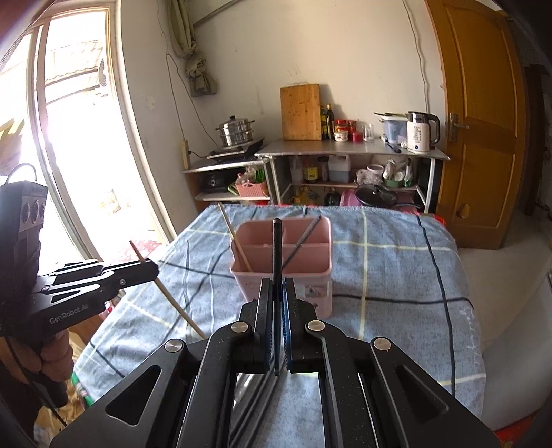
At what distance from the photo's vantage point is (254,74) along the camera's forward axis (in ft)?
4.460

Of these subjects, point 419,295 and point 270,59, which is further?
point 270,59

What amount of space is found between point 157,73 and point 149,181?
0.848 meters

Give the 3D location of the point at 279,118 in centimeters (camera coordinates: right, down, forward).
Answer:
(3.6, -90.5, 152.5)

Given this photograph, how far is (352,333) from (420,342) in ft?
0.379

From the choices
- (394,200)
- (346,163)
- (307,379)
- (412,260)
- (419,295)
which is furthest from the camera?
(346,163)

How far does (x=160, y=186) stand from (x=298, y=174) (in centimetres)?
104.5

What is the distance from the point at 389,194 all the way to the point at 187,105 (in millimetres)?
1655

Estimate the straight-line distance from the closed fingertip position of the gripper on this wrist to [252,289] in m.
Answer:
0.202

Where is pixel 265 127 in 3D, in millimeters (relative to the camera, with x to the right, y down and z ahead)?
(-76, -859, 1605)

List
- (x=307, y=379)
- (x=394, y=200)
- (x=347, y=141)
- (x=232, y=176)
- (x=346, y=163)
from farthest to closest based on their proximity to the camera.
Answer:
(x=232, y=176)
(x=346, y=163)
(x=347, y=141)
(x=394, y=200)
(x=307, y=379)

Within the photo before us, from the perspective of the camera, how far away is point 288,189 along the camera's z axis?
1602 mm

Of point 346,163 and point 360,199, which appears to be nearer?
point 360,199

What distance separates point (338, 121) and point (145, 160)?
1.392 m

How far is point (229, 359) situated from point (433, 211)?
156.0 cm

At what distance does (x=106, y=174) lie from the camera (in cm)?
278.4

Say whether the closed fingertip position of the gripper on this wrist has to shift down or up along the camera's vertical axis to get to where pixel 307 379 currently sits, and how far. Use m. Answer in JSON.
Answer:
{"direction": "down", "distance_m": 0.171}

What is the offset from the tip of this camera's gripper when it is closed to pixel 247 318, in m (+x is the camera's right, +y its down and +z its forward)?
(-0.013, 0.002, -0.041)

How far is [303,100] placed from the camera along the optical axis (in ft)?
4.392

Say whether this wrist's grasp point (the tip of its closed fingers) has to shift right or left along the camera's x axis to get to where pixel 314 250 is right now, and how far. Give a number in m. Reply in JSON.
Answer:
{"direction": "right", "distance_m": 0.057}

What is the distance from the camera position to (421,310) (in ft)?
0.927

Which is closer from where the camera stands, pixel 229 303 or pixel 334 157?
pixel 229 303

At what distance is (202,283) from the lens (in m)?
0.440

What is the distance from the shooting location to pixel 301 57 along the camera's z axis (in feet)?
3.858

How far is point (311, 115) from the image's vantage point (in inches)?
54.00

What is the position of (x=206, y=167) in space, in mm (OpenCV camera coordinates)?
(-490, -461, 1434)

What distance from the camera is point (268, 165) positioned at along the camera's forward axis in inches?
51.57
